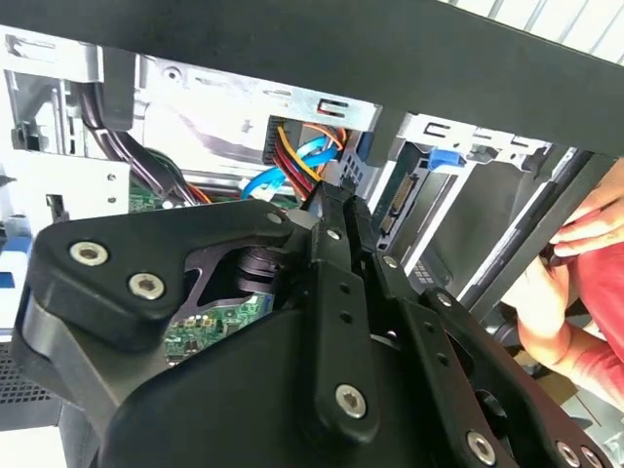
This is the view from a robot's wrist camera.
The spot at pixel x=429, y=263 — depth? About 12.0 inches.
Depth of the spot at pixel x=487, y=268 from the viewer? About 9.1 inches.
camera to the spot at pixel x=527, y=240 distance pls About 8.4 inches.
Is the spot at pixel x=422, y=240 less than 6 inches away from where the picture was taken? Nope.
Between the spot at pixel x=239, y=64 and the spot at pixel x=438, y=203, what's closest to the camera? The spot at pixel x=239, y=64.
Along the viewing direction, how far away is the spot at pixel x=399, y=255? About 8.9 inches.
